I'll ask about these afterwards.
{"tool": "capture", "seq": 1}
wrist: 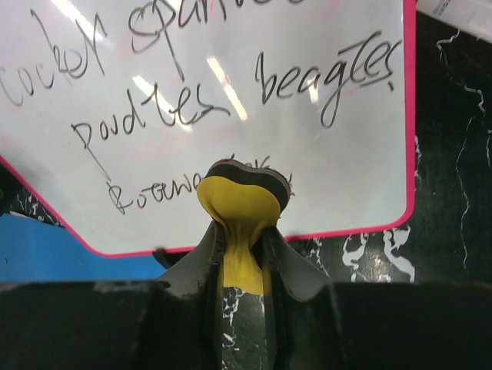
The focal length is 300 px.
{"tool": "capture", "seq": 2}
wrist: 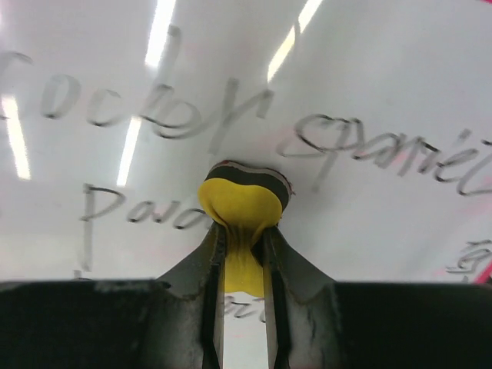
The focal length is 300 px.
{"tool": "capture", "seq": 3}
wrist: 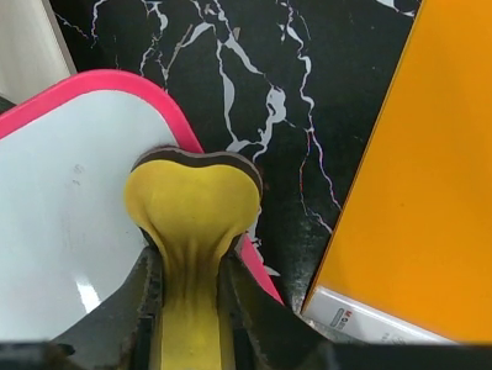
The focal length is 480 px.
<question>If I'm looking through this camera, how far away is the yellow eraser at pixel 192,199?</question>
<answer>The depth at the yellow eraser at pixel 192,199 is 12.5 cm.</answer>
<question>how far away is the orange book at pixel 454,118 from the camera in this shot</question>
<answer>From the viewpoint of this photo, the orange book at pixel 454,118 is 27.4 cm away.</answer>
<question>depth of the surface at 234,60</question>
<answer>Seen from the camera, the surface at 234,60 lies at a depth of 28.6 cm.</answer>
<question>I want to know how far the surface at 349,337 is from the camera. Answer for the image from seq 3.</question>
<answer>The surface at 349,337 sits 26.5 cm from the camera.</answer>
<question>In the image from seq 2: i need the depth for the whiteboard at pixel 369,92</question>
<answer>Looking through the camera, the whiteboard at pixel 369,92 is about 11.4 cm away.</answer>
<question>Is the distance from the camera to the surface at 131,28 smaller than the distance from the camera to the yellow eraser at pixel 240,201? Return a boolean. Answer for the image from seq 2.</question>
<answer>true</answer>
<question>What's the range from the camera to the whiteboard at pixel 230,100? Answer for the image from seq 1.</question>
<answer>From the lens, the whiteboard at pixel 230,100 is about 20.8 cm away.</answer>
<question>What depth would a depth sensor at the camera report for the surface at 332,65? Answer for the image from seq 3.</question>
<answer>The surface at 332,65 sits 28.3 cm from the camera.</answer>
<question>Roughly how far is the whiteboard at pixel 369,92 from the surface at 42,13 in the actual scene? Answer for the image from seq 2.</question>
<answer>The estimated distance from the surface at 42,13 to the whiteboard at pixel 369,92 is 11.7 cm.</answer>
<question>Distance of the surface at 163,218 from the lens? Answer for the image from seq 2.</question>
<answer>The surface at 163,218 sits 14.8 cm from the camera.</answer>
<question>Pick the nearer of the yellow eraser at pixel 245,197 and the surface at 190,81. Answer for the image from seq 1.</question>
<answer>Between the yellow eraser at pixel 245,197 and the surface at 190,81, the one more in the foreground is the yellow eraser at pixel 245,197.</answer>
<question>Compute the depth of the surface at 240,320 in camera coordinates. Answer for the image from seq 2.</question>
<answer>The depth of the surface at 240,320 is 18.7 cm.</answer>
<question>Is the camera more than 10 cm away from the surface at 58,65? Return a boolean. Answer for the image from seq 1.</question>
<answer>true</answer>
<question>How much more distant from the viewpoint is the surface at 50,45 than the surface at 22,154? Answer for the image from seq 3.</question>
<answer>Measured from the camera, the surface at 50,45 sits behind the surface at 22,154 by 8.6 cm.</answer>
